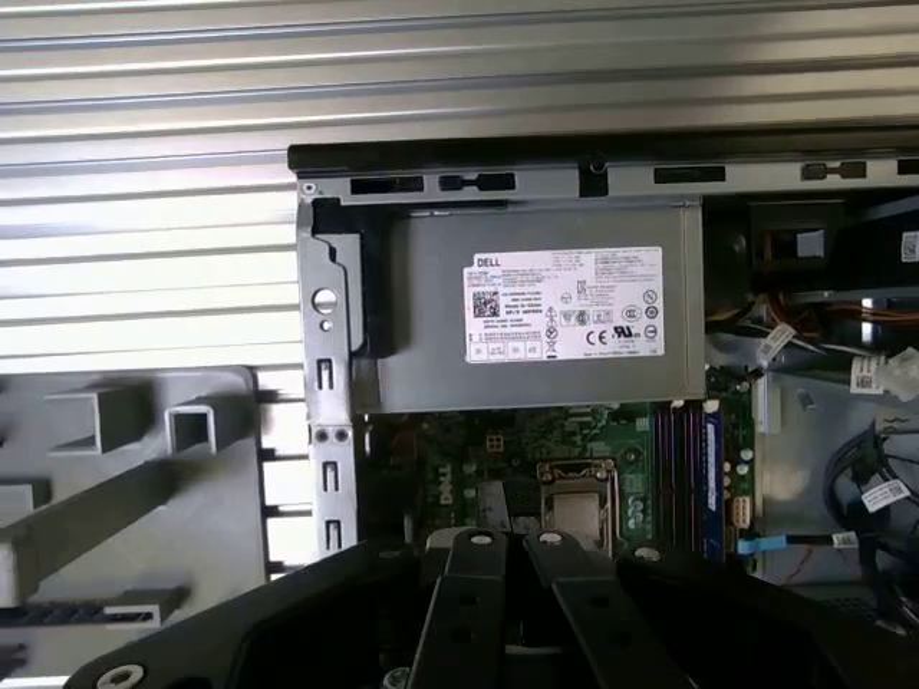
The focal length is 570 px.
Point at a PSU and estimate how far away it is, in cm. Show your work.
Pixel: (533, 309)
Edge pixels: (392, 311), (703, 300)
Size in the image = sqrt((703 - 392)^2 + (311 - 300)^2) = 311 px
Real size ≈ 12.2 cm
Depth = focal length * real size / size in the image = 570 * 12.2 / 311 = 22.4 cm
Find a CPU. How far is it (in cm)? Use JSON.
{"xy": [576, 505], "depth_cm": 36.7}
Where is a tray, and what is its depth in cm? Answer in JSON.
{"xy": [224, 561], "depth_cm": 38.0}
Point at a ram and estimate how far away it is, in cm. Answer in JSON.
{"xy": [714, 488], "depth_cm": 34.5}
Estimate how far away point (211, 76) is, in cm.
36.6
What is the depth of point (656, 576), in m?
0.108
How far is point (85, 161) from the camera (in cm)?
37.1
